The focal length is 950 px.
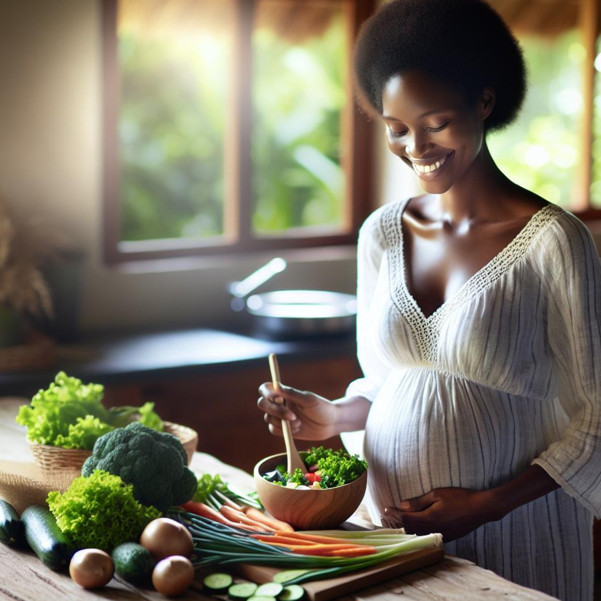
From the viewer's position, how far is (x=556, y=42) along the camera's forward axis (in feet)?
15.1

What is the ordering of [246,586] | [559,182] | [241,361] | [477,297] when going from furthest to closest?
[559,182] > [241,361] > [477,297] > [246,586]

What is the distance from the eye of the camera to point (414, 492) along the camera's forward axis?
1.60m

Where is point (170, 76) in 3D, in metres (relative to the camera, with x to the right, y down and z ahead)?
(-0.97, -1.66, 7.04)

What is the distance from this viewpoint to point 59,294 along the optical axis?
322 cm

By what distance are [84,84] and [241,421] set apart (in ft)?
4.27

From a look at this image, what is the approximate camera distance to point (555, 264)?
4.93 feet

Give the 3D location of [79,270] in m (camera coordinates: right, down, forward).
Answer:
(-0.76, -0.10, 3.25)

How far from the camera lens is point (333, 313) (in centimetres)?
341

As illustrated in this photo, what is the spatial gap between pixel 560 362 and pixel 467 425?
0.61 feet

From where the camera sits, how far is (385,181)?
4.10 meters

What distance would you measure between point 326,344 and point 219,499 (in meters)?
1.65

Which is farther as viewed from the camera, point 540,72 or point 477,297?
point 540,72

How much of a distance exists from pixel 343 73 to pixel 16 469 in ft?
9.16

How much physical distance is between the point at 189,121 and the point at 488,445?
5.80 m

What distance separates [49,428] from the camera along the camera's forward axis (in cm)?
168

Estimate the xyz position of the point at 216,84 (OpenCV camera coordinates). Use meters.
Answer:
(-0.36, -0.93, 4.08)

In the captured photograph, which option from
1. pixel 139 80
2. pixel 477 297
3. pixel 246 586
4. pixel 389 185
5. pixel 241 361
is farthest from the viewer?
pixel 139 80

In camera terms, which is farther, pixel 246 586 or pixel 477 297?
pixel 477 297

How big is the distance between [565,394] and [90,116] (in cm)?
227

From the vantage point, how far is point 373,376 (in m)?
1.81

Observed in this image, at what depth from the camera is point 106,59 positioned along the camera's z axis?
3.41 m

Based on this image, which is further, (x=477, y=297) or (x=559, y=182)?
(x=559, y=182)
